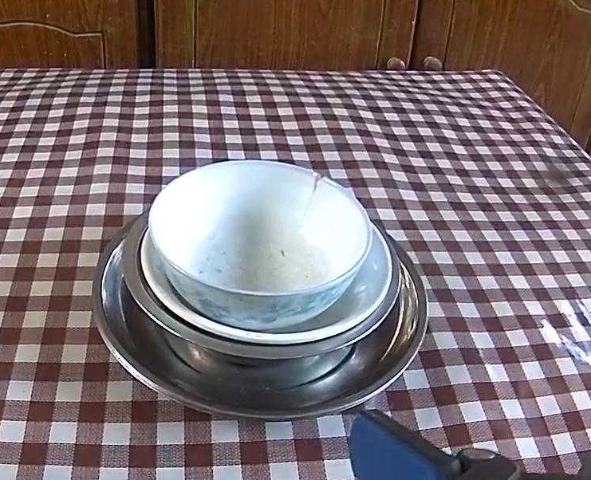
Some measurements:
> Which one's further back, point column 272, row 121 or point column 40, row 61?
point column 40, row 61
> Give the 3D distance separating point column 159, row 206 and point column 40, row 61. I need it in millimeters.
approximately 578 millimeters
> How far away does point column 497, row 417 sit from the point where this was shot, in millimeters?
approximately 342 millimeters
